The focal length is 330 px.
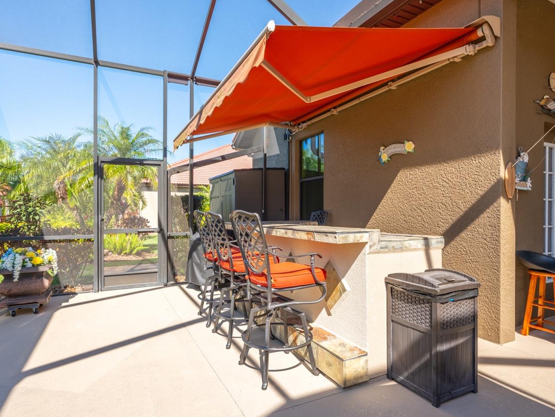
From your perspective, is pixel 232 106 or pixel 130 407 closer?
pixel 130 407

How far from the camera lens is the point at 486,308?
9.99ft

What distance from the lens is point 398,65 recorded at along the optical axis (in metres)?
3.36

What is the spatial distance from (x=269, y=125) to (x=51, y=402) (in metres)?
4.35

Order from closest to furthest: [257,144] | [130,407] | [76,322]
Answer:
[130,407], [76,322], [257,144]

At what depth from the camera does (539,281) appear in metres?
3.28

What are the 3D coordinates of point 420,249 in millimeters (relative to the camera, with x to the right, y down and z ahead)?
(1104, 316, 2571)

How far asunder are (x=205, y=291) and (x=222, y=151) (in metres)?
3.74

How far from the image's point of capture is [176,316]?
391cm

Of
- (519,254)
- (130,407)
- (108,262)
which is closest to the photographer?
(130,407)

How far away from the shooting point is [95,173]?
17.3 ft

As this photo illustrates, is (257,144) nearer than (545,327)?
No

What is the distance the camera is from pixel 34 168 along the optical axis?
4.91 meters

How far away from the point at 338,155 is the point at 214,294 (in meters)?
2.80

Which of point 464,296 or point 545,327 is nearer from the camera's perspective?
point 464,296

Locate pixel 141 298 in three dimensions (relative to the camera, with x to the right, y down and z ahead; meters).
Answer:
(-2.02, 1.33, 4.81)

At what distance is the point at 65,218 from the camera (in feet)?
16.6

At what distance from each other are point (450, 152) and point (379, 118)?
1101 mm

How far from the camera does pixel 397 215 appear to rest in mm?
3902

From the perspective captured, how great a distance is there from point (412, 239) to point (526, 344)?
62.9 inches

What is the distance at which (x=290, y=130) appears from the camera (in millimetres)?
6108

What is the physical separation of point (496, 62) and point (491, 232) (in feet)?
4.87

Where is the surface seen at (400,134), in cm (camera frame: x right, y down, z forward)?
(141, -85, 382)
